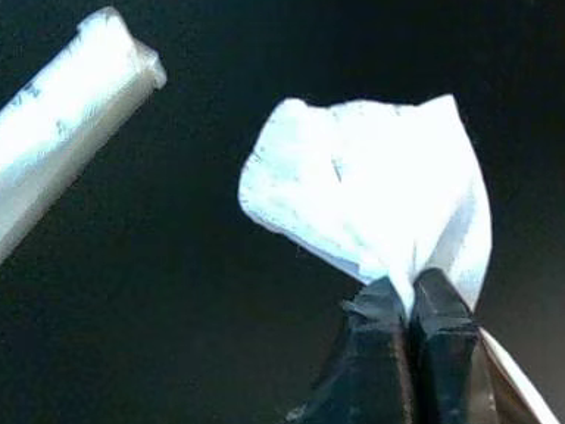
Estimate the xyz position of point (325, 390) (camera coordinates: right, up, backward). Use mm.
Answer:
(6, -23, -75)

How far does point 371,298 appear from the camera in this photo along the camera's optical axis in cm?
9.3

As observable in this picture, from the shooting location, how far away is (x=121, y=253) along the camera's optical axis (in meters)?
0.36

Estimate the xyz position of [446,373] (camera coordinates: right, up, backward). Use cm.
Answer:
(2.0, -2.0, -7.2)

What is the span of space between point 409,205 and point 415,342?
0.03m

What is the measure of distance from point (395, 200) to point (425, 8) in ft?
1.10

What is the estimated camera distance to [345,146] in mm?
121

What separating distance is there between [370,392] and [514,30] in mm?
446

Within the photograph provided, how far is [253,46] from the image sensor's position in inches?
14.02

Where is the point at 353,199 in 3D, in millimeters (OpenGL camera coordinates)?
(13, 2, -111)

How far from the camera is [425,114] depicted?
0.13 meters

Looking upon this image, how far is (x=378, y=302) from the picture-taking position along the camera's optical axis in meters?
0.09

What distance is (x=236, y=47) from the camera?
35.1cm

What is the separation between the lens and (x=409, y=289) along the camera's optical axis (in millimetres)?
95

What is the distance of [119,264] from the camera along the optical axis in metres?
0.36
